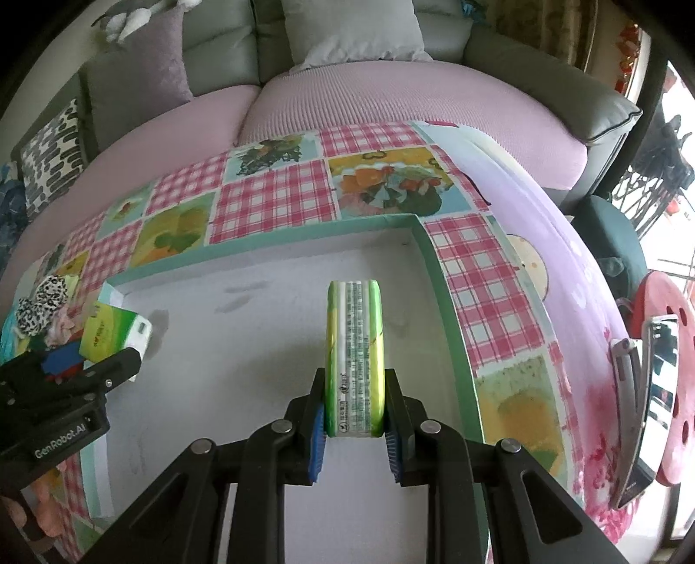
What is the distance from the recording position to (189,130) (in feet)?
1.271

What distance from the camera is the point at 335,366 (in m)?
0.094

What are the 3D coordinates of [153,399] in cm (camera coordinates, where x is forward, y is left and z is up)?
(15.2, 15.1, -7.1)

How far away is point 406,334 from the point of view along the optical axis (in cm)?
16.0

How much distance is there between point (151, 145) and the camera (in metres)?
0.380

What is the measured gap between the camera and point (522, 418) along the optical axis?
0.430ft

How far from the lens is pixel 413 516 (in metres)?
0.112

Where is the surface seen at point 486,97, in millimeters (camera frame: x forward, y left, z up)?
(370, -276, 429)

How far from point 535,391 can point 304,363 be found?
0.150 metres

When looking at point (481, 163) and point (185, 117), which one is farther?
point (185, 117)

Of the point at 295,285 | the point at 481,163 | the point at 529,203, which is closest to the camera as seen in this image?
the point at 295,285

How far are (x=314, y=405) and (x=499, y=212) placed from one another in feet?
0.721

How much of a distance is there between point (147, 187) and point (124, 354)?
0.314 metres

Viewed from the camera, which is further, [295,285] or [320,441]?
[295,285]

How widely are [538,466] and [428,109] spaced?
47.4 centimetres

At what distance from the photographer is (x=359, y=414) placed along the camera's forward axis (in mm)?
87

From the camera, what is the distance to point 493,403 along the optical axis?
0.138m
